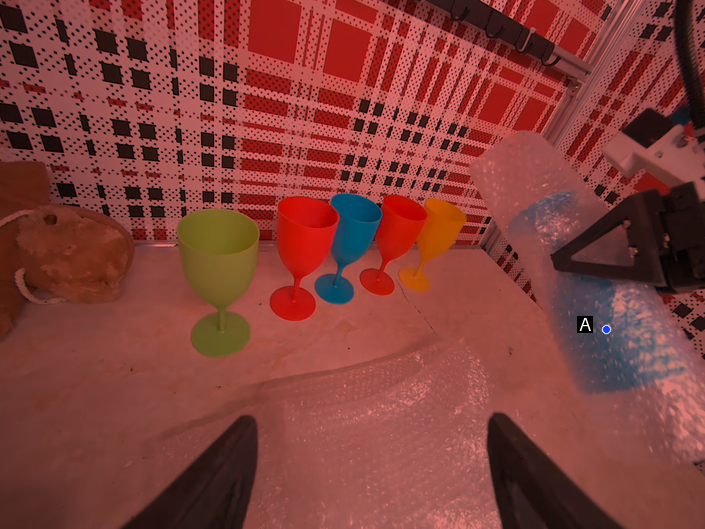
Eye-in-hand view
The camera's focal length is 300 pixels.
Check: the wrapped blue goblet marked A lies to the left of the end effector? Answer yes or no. No.
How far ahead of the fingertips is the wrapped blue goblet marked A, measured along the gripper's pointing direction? 12.6 cm.
